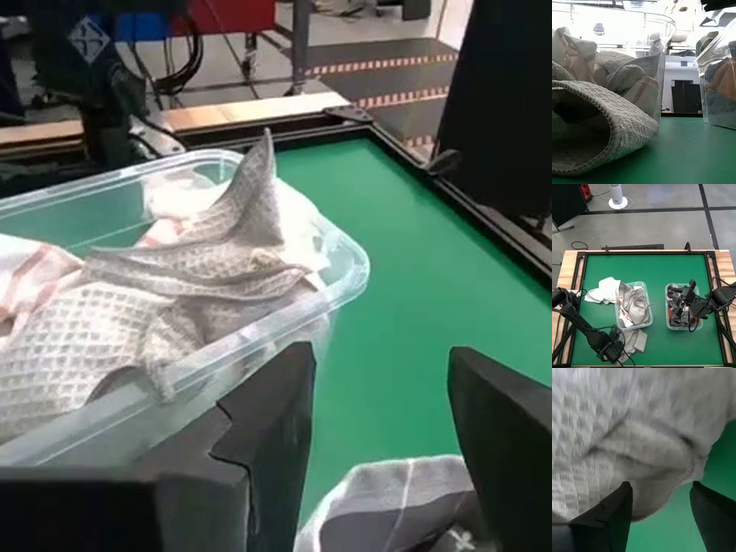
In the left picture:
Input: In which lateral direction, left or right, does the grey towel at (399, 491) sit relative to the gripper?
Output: Aligning the TCP with the grey towel at (399, 491) requires a shift to the right.
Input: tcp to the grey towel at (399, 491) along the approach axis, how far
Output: Along the gripper's pointing direction, the grey towel at (399, 491) lies ahead of the fingertips by 51 millimeters.
